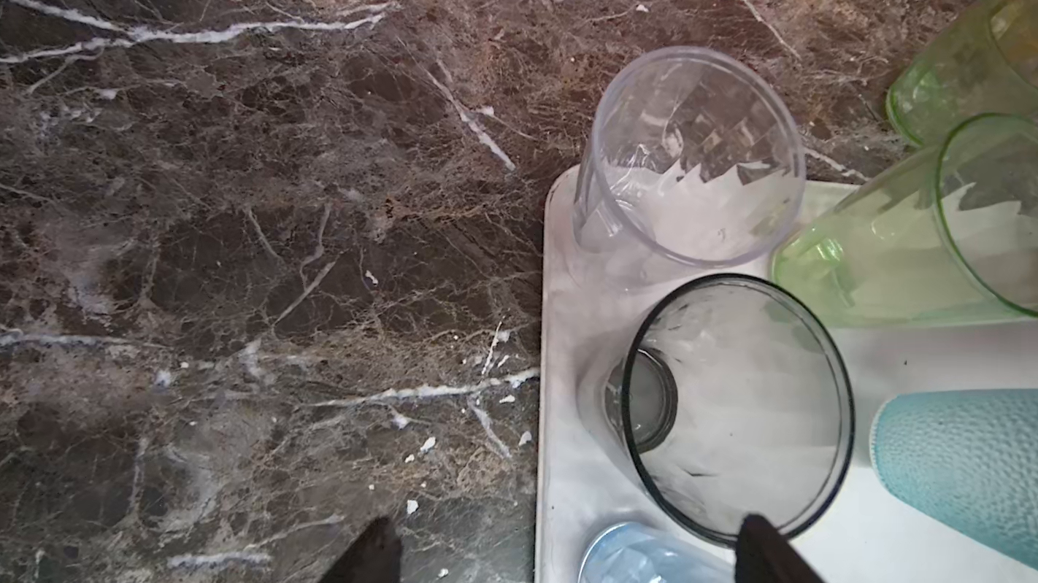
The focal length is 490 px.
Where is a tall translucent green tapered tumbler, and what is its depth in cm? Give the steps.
Position in the image: (1017, 214)
Edge pixels: (933, 146), (944, 324)
Span in pixels = √((944 - 933)² + (324 - 146)²) = 178 px
Actual span ≈ 7.8 cm
Depth = focal length × actual span / span in pixels = 490 × 7.8 / 178 = 21.5 cm
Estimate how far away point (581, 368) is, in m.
0.298
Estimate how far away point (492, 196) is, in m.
0.317
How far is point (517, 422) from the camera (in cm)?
29.0
